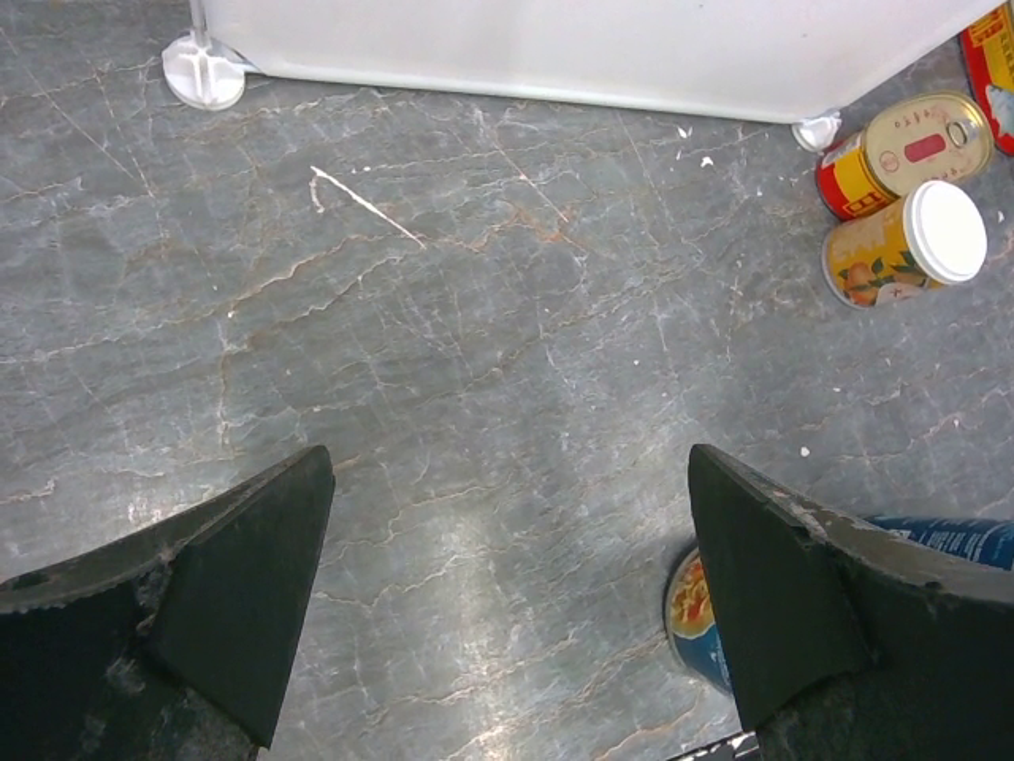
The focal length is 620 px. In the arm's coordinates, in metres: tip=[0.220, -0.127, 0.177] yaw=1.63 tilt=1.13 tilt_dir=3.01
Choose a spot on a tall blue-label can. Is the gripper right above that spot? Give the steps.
Tall blue-label can: at (979, 539)
Going straight down, the gripper lands at: (382, 488)
Gap right in the image ≈ 0.299 m
Gap up in the image ≈ -0.028 m
Image right, in the arm's axes = (cos(yaw), sin(yaw)) = (cos(1.63), sin(1.63)) = (-0.059, 0.998)
Image up, in the arm's axes = (-sin(yaw), cos(yaw)) = (-0.998, -0.059)
Move = gap right × image right + gap up × image up = 0.299 × (-0.059, 0.998) + (-0.028) × (-0.998, -0.059) = (0.010, 0.300) m
Target = tip + move = (0.220, -0.127) + (0.010, 0.300) = (0.230, 0.173) m
Distance to move = √(0.010² + 0.300²) = 0.300 m
Lined up (within 0.02 m)? 0.300 ≥ 0.02, so no
